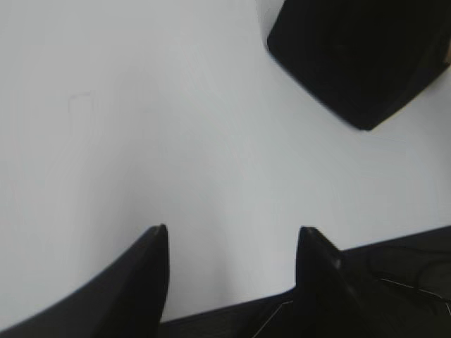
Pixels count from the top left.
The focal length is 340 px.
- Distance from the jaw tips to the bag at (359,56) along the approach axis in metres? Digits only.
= 0.213
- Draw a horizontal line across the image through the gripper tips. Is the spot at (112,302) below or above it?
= below
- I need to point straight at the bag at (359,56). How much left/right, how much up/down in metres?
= right by 0.111; up by 0.050
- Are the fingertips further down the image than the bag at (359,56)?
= yes
